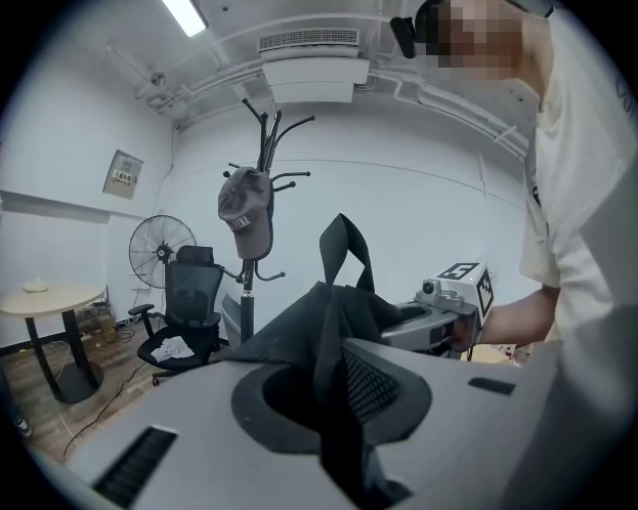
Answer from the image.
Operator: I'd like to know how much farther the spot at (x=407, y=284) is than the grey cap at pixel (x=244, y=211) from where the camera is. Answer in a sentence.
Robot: The spot at (x=407, y=284) is 1.00 m farther back.
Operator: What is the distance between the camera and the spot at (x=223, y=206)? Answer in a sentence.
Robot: It's 0.38 m away.
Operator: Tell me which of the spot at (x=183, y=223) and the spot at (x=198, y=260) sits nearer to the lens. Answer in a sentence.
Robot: It looks like the spot at (x=198, y=260) is nearer.
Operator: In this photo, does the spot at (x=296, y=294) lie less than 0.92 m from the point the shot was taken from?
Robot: No.
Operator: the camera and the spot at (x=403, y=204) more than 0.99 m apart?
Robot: Yes.
